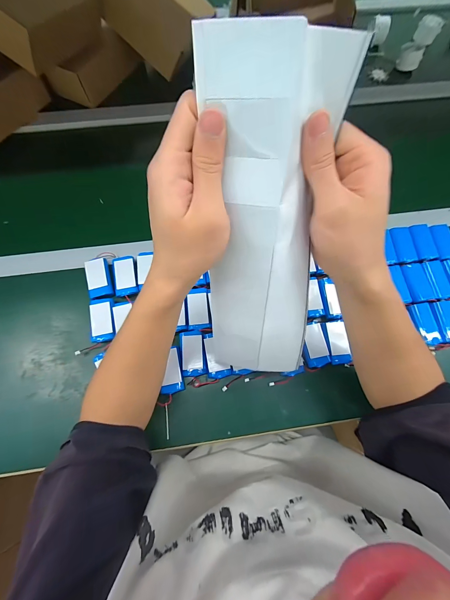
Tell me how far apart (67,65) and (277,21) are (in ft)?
1.840

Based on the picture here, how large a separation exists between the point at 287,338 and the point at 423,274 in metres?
0.316

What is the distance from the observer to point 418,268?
1.460 feet

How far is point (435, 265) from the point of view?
0.443 m

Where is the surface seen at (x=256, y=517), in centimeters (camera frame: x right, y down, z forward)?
(3.2, 21.7, 26.1)

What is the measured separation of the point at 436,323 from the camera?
1.356ft

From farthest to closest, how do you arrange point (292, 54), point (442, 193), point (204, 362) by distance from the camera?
point (442, 193) > point (204, 362) > point (292, 54)

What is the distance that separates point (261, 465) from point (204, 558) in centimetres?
23.3

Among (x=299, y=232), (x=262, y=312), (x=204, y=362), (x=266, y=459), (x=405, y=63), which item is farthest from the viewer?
(x=405, y=63)

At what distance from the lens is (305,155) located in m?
0.182

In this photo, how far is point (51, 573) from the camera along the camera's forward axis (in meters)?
0.189

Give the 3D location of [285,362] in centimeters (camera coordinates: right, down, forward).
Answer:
(7.3, 7.7, 31.8)

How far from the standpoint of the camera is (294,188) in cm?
19.2

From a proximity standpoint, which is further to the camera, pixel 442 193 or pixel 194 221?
pixel 442 193

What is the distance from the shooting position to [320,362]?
15.61 inches

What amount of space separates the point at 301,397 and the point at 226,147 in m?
0.356

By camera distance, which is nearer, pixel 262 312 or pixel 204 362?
pixel 262 312

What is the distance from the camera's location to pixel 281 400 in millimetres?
397

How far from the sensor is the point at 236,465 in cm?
42.5

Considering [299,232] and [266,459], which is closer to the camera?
[299,232]

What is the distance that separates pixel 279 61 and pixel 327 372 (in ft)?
1.234

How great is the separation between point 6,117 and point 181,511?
2.448 ft

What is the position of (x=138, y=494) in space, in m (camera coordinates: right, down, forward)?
(-0.089, 0.198, 0.266)
